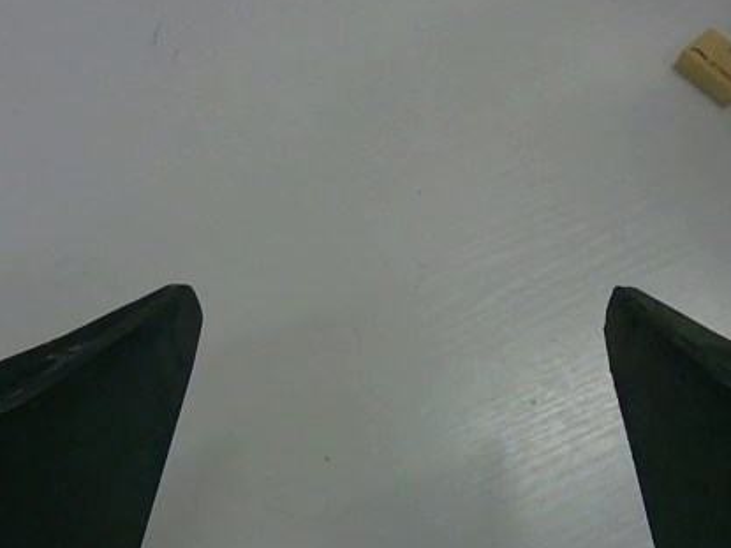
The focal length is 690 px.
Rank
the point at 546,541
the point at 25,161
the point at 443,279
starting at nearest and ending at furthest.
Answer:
the point at 546,541
the point at 443,279
the point at 25,161

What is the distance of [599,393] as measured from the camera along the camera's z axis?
0.844 ft

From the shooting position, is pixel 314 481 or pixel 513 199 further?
pixel 513 199

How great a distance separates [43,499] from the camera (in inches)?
3.80

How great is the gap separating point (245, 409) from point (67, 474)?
16.5 centimetres

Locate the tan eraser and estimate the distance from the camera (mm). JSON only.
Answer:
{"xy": [721, 66], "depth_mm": 292}

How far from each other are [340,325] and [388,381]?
2.9 centimetres

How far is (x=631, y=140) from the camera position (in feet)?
0.966

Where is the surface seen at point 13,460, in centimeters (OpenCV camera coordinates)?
(-4.3, 2.3, 8.9)

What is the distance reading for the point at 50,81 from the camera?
1.066 ft

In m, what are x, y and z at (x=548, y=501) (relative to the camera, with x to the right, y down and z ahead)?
(0.065, 0.081, 0.246)

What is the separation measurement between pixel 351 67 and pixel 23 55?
0.156m

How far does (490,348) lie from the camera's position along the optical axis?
266 millimetres

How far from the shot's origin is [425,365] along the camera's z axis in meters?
0.266

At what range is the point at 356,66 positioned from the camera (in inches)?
12.49

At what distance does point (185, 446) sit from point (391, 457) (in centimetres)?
7.6

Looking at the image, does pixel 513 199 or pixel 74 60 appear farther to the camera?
pixel 74 60

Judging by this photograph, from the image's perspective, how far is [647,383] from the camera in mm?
121
